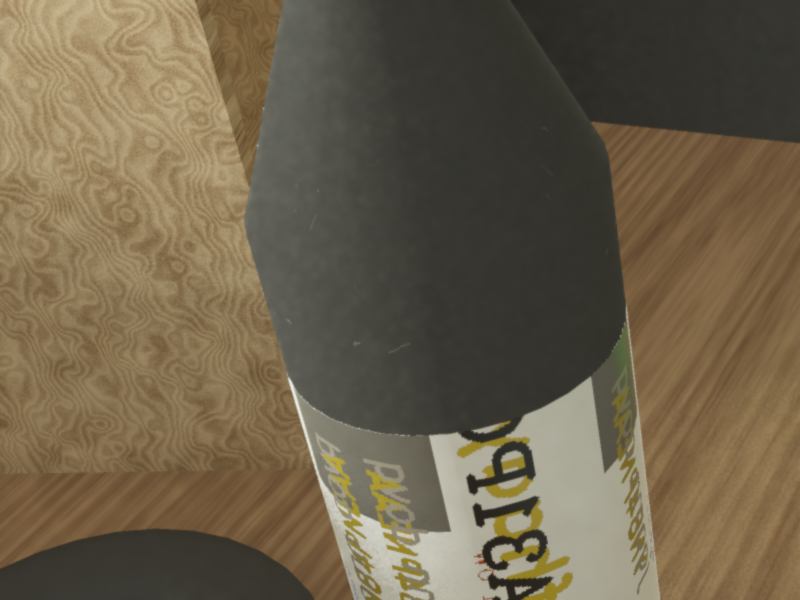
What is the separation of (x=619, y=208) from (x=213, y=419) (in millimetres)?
225

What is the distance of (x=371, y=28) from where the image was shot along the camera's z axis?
0.758 ft

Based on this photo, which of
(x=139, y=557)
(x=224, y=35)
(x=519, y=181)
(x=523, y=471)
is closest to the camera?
(x=519, y=181)

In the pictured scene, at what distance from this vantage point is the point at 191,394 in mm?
482

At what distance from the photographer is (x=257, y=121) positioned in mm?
737

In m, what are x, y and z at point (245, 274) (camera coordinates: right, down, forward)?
(-0.053, -0.009, 0.445)

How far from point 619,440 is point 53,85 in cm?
22.9

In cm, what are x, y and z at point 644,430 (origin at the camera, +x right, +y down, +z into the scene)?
(8.9, 4.7, 47.5)

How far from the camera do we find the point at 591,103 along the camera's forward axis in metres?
0.941

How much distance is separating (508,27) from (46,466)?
1.117ft

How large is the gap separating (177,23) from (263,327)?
114 mm

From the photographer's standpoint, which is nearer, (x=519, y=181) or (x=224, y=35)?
(x=519, y=181)

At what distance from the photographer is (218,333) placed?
463mm

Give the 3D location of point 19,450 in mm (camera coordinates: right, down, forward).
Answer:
(-150, 59, 517)

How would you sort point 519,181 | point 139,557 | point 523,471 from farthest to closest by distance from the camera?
point 139,557 → point 523,471 → point 519,181

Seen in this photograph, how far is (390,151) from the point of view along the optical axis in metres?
0.235

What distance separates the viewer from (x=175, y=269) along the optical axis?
450mm

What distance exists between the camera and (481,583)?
0.923 ft

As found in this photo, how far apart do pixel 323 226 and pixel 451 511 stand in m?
0.068

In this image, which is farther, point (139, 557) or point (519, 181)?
point (139, 557)

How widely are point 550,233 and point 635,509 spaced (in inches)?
3.32

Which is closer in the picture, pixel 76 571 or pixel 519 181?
pixel 519 181

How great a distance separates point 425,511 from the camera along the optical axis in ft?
0.891
